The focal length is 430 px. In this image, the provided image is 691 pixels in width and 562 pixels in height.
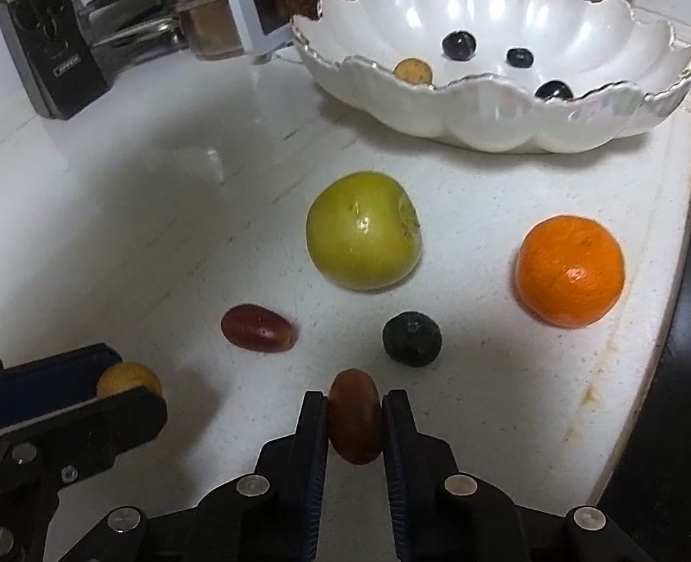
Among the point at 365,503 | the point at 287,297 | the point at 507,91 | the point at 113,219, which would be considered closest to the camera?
the point at 365,503

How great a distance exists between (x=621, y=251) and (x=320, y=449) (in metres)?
0.129

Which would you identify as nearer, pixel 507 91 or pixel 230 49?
pixel 507 91

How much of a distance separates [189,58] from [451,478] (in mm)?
585

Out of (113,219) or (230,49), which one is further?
(230,49)

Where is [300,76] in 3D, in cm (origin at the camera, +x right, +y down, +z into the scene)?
(-4.1, -18.8, 36.2)

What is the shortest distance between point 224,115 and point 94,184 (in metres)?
0.126

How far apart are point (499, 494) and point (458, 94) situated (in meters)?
0.158

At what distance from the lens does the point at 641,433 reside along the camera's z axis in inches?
4.65

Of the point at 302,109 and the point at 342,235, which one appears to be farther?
the point at 302,109

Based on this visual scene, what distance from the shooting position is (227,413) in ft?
0.526

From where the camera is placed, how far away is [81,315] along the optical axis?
21.3 centimetres

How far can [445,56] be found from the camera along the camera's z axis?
12.68 inches

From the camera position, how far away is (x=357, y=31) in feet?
1.033

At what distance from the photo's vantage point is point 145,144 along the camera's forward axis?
1.106ft

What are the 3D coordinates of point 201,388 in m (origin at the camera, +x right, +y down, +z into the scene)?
(-0.061, 0.045, 0.170)

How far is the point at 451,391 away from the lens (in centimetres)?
15.1

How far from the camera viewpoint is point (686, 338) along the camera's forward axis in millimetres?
136

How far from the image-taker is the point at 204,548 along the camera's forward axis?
60mm

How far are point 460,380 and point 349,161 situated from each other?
15.5 centimetres

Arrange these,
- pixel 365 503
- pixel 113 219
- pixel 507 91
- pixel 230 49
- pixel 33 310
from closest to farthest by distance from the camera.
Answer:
pixel 365 503 < pixel 507 91 < pixel 33 310 < pixel 113 219 < pixel 230 49

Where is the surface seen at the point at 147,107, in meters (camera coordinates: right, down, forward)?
(-0.213, -0.187, 0.401)

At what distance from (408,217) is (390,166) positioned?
91mm
